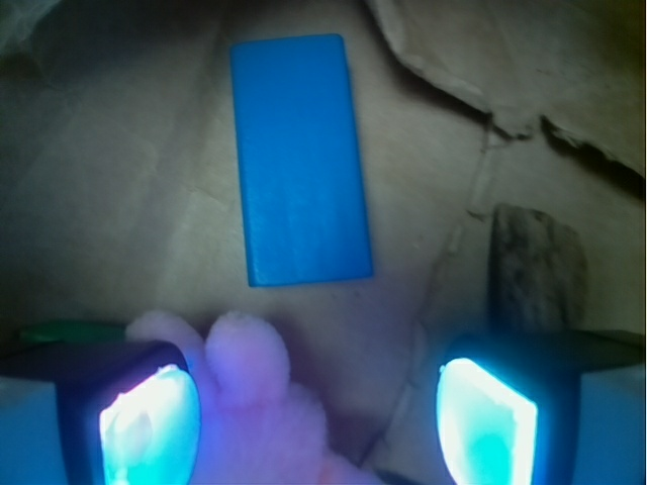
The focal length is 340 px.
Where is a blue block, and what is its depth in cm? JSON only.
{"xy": [299, 159], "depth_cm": 7.9}
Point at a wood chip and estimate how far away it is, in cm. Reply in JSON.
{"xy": [536, 268], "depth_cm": 7.7}
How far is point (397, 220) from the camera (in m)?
0.091
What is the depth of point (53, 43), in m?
0.063
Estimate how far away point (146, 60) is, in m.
0.081
